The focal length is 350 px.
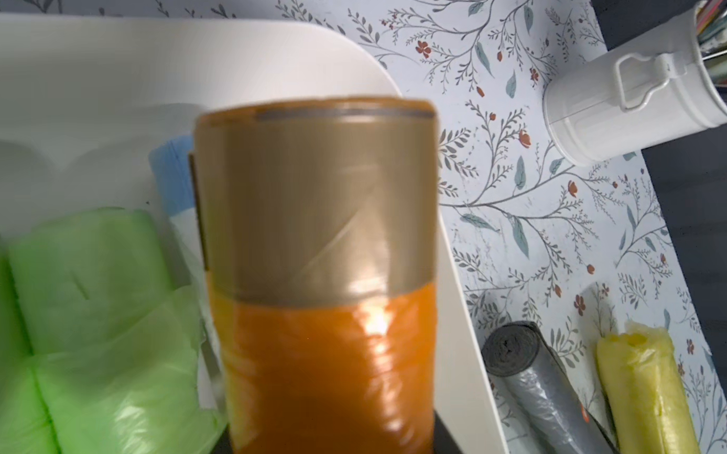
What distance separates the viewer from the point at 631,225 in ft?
1.359

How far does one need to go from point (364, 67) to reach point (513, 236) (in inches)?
8.28

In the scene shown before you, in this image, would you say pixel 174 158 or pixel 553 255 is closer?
pixel 174 158

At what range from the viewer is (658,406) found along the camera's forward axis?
302mm

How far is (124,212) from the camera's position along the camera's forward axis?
0.420 feet

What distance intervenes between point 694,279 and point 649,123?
291mm

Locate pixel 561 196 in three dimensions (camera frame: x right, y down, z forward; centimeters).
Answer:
(18.8, -2.9, 35.7)

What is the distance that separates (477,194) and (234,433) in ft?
0.877

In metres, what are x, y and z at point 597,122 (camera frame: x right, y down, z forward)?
(0.205, -0.088, 0.329)

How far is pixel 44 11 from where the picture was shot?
0.157m

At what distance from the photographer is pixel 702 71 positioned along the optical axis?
26.7 cm

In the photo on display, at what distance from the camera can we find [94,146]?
0.507 ft

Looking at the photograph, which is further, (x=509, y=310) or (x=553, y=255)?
(x=553, y=255)

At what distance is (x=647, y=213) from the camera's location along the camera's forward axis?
0.437 metres

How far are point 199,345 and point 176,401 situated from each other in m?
0.020

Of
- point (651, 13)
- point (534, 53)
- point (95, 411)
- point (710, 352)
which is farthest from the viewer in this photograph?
point (710, 352)

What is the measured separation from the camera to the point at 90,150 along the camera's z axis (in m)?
0.154

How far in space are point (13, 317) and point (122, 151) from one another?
8.1 centimetres

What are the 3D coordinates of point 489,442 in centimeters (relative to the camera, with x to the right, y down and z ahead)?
(5.5, 8.9, 16.6)

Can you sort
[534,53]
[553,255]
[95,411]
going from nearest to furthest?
[95,411]
[553,255]
[534,53]

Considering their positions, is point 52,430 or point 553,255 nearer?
point 52,430

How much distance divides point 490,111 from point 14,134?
1.070 feet

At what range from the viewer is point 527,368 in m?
0.237
